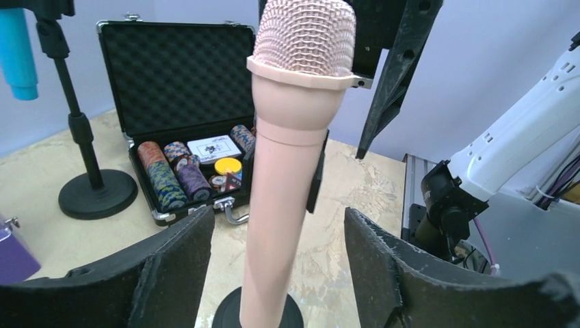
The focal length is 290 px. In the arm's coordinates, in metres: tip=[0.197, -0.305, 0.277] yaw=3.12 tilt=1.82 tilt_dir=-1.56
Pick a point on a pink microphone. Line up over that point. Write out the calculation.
Pink microphone: pixel (301, 61)
Going straight down, the gripper lands at: (269, 276)
Offset right in the image ≈ 0.001 m
Offset up in the image ≈ 0.014 m
Image right, in the arm's axes = (cos(yaw), sin(yaw)) = (cos(3.12), sin(3.12)) = (-1.000, 0.022)
Image up, in the arm's axes = (-sin(yaw), cos(yaw)) = (-0.022, -1.000)
Move = offset right * image right + offset up * image up = 0.001 * (-1.000, 0.022) + 0.014 * (-0.022, -1.000) = (-0.001, -0.014) m
Goal = tip + move = (0.197, -0.305) + (-0.001, -0.014) = (0.196, -0.319) m
Distance to move = sqrt((-0.001)^2 + (-0.014)^2) = 0.014 m
Lined up before the move (within 0.02 m)? 0.014 < 0.02, so yes
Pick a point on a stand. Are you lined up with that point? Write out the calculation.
Stand: pixel (99, 193)
Going straight down, the gripper lands at: (269, 276)
Offset right in the image ≈ -0.272 m
Offset up in the image ≈ 0.253 m
Image right, in the arm's axes = (cos(yaw), sin(yaw)) = (cos(3.12), sin(3.12)) = (-1.000, 0.022)
Image up, in the arm's axes = (-sin(yaw), cos(yaw)) = (-0.022, -1.000)
Move = offset right * image right + offset up * image up = -0.272 * (-1.000, 0.022) + 0.253 * (-0.022, -1.000) = (0.266, -0.259) m
Goal = tip + move = (0.197, -0.305) + (0.266, -0.259) = (0.463, -0.564) m
Distance to move = sqrt(0.266^2 + (-0.259)^2) = 0.371 m
Lined up (within 0.02 m)? 0.371 >= 0.02, so no
